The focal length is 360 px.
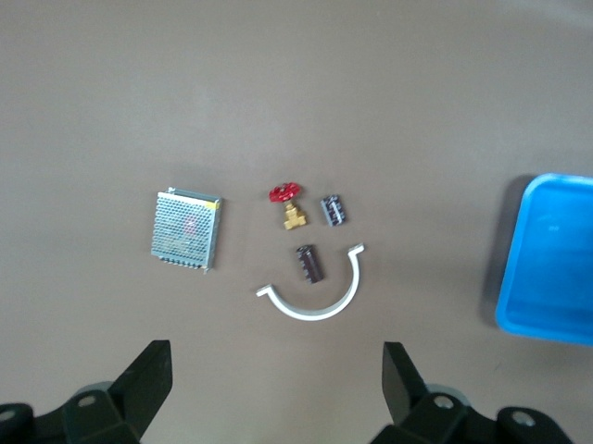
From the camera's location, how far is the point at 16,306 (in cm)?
69.1

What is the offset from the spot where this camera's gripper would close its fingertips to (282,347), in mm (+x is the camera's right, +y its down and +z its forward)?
(-22, 161, 495)

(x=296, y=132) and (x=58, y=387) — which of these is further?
(x=58, y=387)

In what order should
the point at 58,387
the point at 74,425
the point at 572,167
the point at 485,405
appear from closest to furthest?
the point at 74,425 < the point at 572,167 < the point at 485,405 < the point at 58,387

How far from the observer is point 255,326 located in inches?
25.85

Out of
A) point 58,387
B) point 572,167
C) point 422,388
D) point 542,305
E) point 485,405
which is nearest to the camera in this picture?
point 422,388

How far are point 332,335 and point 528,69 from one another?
0.538 meters

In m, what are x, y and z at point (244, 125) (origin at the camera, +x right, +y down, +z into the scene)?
(-0.092, -0.169, 0.600)

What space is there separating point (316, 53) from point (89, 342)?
676mm

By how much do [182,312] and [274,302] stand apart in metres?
0.183

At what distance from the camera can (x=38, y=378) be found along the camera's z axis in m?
0.713

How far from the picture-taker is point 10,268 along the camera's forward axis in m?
0.679

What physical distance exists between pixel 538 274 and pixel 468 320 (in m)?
0.138

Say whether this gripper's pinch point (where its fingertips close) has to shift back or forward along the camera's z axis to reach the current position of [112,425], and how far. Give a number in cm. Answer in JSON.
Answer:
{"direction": "back", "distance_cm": 7.5}

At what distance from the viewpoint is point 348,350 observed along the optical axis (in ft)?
2.127

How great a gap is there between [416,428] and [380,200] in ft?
1.741

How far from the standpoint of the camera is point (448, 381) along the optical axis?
64.2 centimetres

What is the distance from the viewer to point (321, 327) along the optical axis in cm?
64.6

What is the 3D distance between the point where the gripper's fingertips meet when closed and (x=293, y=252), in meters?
0.465

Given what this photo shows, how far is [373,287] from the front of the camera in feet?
2.052

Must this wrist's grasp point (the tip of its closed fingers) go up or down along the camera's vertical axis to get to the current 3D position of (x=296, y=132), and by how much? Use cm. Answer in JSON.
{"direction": "up", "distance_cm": 21.7}

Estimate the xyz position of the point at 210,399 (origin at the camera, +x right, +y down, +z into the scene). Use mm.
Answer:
(-171, 334, 688)

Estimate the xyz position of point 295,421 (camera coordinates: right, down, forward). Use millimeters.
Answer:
(-8, 373, 680)

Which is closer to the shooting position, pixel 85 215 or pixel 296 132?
pixel 296 132

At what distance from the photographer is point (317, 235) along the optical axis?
2.032 feet

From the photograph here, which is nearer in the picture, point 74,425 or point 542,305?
point 74,425

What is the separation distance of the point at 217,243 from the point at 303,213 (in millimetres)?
163
